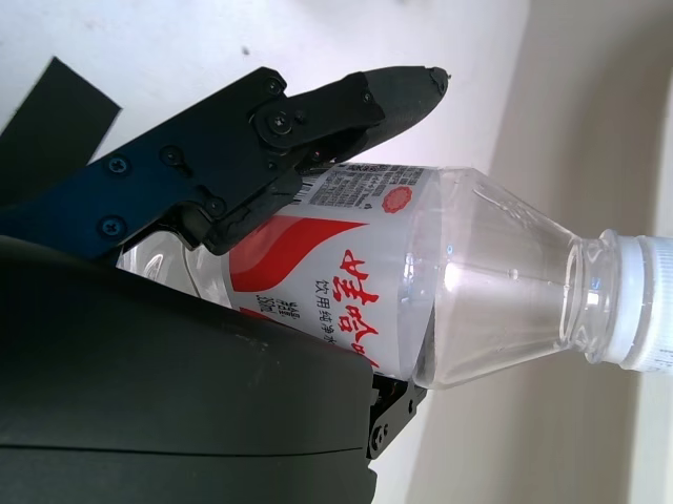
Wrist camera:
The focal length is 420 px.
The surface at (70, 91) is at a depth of 16 centimeters.
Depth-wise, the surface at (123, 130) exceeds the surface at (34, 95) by 3 centimeters.
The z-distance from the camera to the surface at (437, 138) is 51 centimeters.
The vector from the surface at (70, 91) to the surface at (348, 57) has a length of 22 centimeters.
